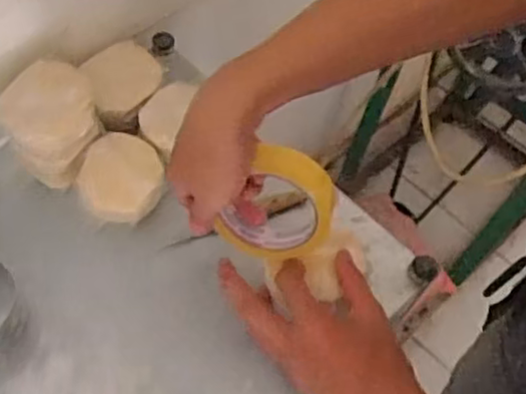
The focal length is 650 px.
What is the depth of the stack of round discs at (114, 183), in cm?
62.0
